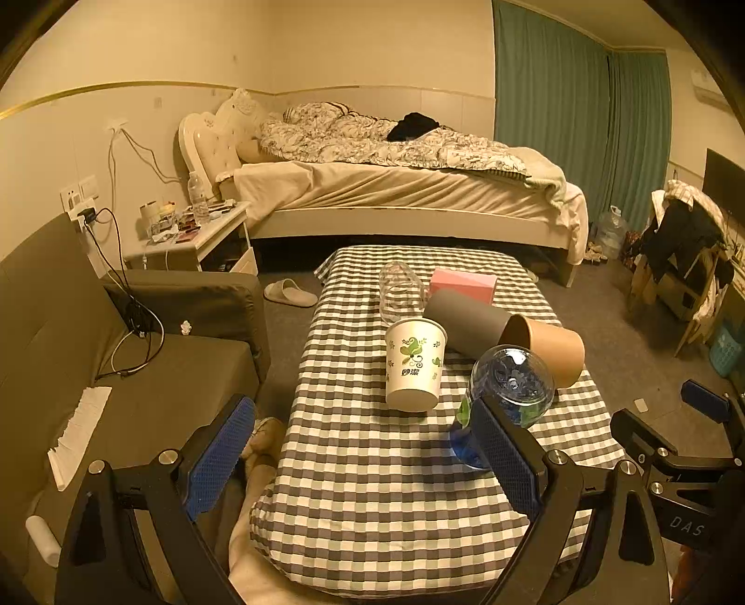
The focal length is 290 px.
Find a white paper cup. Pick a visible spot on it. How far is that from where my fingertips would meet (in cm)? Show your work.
Where the fingertips would meet: at (361, 393), depth ≈ 13.1 cm
White paper cup: at (415, 341), depth ≈ 28.9 cm
Ahead = object depth - fingertip depth = 28.9 - 13.1 = 15.8 cm
Right of the fingertips ≈ 5.4 cm
Down from the fingertips ≈ -1.1 cm
Distance = √(ahead² + right² + down²) = √(15.8² + 5.4² + (-1.1)²) = 16.7 cm
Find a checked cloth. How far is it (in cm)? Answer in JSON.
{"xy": [371, 509], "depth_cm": 21.2}
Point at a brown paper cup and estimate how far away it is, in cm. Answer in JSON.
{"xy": [559, 347], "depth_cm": 25.8}
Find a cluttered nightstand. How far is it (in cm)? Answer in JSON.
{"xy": [231, 255], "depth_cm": 129.2}
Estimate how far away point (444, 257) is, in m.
0.568
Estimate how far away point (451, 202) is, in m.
1.229
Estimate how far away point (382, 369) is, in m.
0.341
